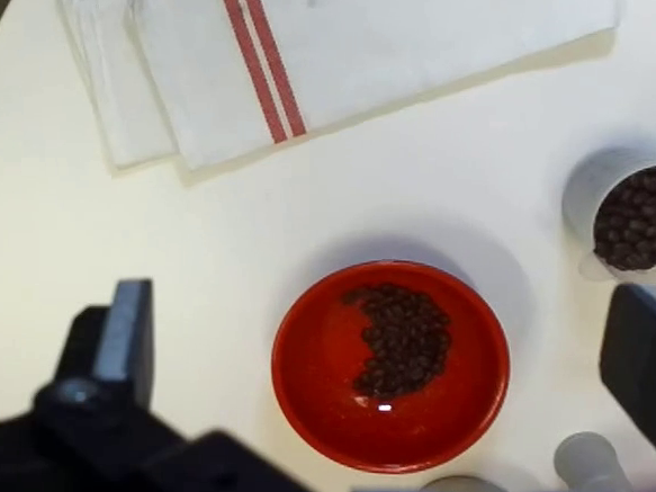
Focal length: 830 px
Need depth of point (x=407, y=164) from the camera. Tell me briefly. In this image, the depth of point (x=407, y=164) is roughly 24.1 in.
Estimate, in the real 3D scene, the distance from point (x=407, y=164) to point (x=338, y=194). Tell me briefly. The segment joining point (x=407, y=164) and point (x=338, y=194) has a length of 2.2 in.
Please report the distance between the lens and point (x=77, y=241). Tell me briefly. The camera sees point (x=77, y=241) at a depth of 25.0 in.
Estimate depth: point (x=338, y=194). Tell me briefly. Along the camera's viewing axis, point (x=338, y=194) is 24.4 in out.
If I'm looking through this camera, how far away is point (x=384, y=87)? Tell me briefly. Point (x=384, y=87) has a depth from the camera of 23.2 in.
